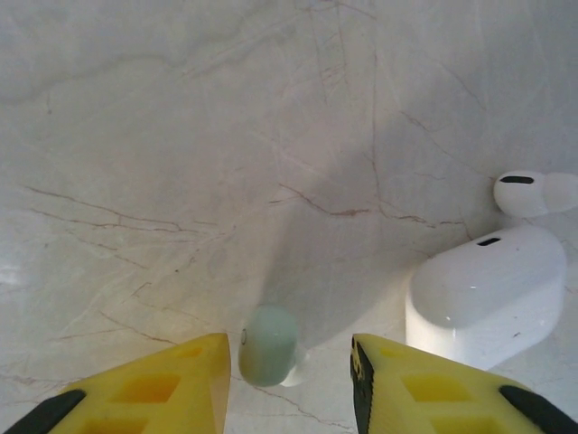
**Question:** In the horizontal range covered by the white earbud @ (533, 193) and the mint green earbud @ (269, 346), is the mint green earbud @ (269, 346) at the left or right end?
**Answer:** Left.

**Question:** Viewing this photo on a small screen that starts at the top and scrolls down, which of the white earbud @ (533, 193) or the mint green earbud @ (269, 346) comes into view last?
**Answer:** The mint green earbud.

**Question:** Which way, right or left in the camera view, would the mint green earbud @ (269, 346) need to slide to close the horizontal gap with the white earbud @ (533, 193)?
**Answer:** Right.

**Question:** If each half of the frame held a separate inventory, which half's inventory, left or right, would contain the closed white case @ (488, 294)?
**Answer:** Right.

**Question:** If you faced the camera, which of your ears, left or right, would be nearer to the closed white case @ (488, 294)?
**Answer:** Left.

